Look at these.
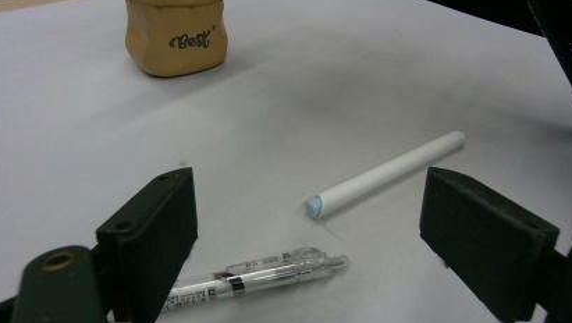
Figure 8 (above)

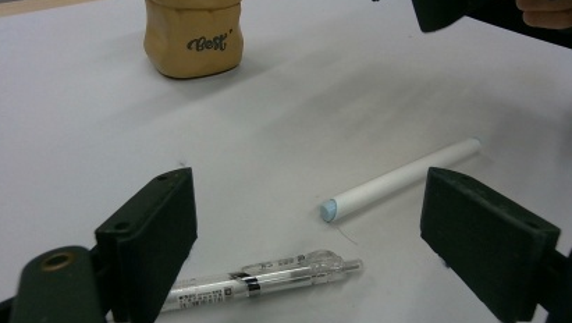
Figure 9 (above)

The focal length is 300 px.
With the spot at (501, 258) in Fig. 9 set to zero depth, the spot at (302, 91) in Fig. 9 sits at 20.2 cm.
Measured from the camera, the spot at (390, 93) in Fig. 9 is 28.4 cm away.
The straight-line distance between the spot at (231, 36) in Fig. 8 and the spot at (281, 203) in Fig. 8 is 22.0 cm.
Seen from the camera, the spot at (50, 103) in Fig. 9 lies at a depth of 22.0 cm.
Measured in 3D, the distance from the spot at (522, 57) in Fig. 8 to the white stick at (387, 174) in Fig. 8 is 31.9 cm.
